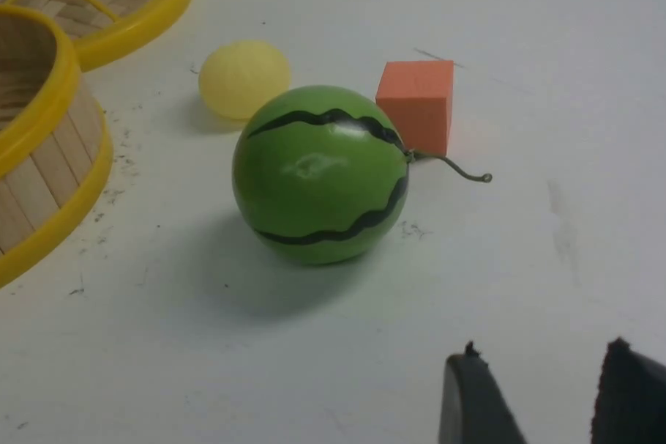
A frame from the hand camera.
**Does the green watermelon ball come in narrower than 110 mm? Answer in JSON.**
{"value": true}

**In camera-relative terms, what left/right, up/down and forward/back movement carries the smooth pale yellow bun at pixel <244, 78> to the position of the green watermelon ball at pixel <319, 156>? [mm] Use signs: + is left and up and forward. Answer in JSON.**
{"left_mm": -35, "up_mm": -61, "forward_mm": -124}

